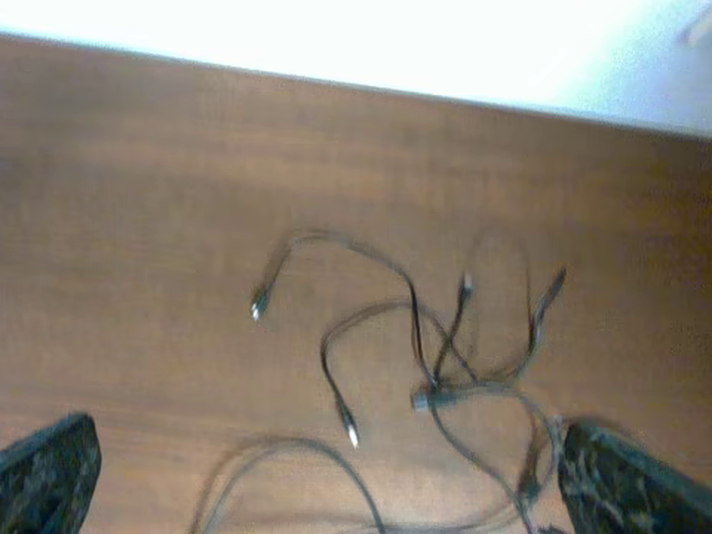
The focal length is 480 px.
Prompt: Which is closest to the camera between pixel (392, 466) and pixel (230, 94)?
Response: Pixel (392, 466)

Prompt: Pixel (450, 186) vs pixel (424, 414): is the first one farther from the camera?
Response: Yes

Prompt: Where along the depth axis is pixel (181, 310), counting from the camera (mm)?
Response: About 452 mm

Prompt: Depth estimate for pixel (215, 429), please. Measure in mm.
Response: About 424 mm

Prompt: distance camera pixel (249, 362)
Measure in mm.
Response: About 448 mm

